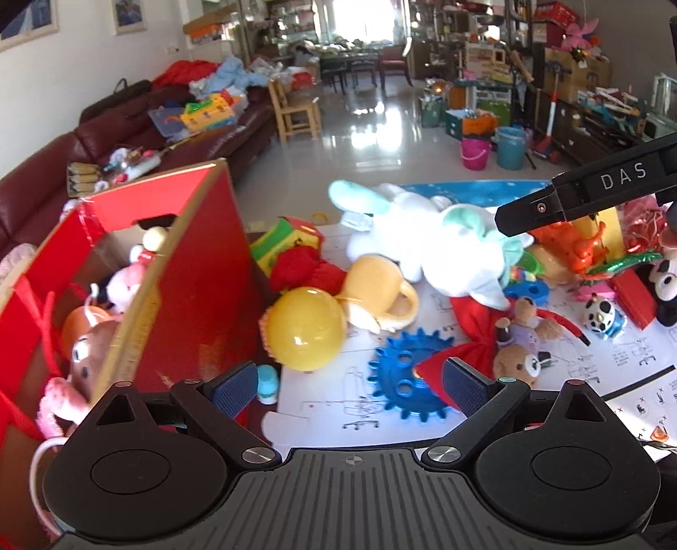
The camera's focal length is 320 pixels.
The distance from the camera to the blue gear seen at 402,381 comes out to 13.5in.
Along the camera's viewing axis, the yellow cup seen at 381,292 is 16.1in out.
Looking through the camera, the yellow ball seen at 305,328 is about 13.4in away.
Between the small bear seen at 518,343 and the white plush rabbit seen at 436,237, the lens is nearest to the small bear.
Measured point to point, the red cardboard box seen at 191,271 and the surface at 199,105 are 79.9in apart.
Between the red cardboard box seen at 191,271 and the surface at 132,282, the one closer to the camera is the red cardboard box seen at 191,271.
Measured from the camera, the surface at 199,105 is 65.7in away.
